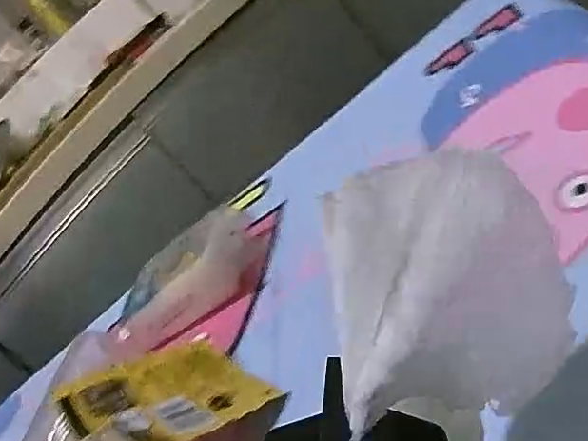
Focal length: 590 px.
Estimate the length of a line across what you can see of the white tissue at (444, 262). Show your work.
Physical span ≈ 5.9 cm
Edges: (427, 154), (469, 408)
Span in the image = √((469 − 427)² + (408 − 154)²) = 257 px
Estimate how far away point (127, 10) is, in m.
1.161
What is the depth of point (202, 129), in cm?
83.3
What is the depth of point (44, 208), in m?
0.742
